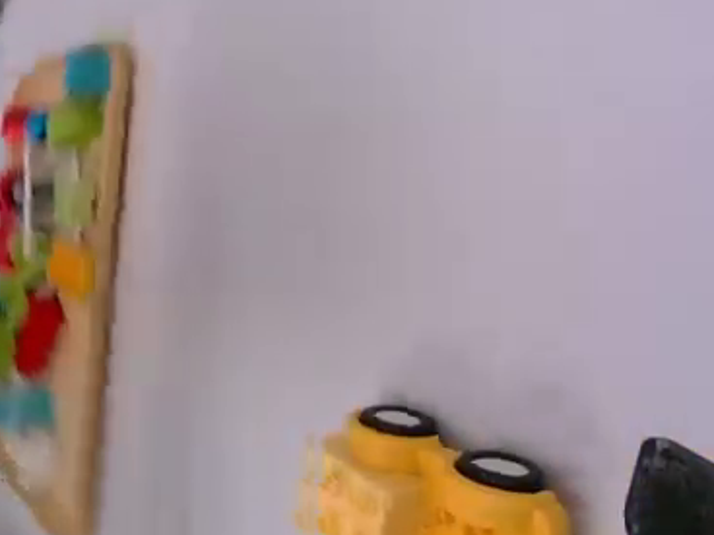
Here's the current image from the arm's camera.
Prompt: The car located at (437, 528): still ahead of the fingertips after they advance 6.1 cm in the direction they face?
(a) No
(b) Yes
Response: (b)

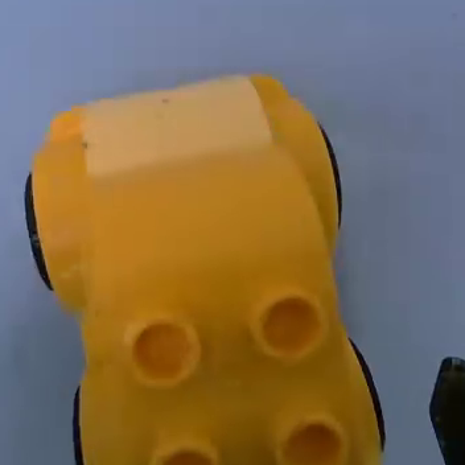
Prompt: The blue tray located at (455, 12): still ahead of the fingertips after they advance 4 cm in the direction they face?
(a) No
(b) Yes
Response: (b)

